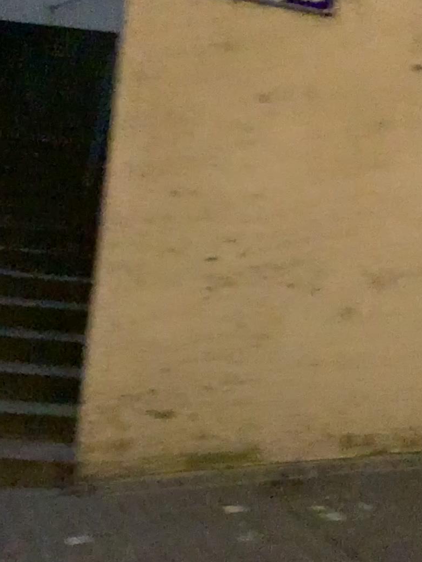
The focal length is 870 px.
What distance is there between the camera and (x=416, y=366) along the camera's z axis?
502 cm

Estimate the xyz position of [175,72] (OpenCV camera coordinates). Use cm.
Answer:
(-19, -108, 459)

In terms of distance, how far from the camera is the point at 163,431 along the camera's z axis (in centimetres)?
458

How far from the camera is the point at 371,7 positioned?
192 inches

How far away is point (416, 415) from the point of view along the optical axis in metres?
5.03

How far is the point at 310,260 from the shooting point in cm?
484

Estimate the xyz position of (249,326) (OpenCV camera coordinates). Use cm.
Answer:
(20, 24, 475)

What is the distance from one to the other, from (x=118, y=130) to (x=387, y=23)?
1615 mm

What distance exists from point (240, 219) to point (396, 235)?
911 mm

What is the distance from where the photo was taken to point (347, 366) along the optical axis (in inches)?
193

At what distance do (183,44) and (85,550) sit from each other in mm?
2611

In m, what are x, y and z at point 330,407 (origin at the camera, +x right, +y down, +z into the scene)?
(0.66, 0.71, 4.88)

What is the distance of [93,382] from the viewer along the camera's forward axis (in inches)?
177

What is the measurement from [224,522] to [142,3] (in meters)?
2.64

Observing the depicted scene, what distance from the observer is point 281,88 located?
480cm

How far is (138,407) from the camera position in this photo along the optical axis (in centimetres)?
455
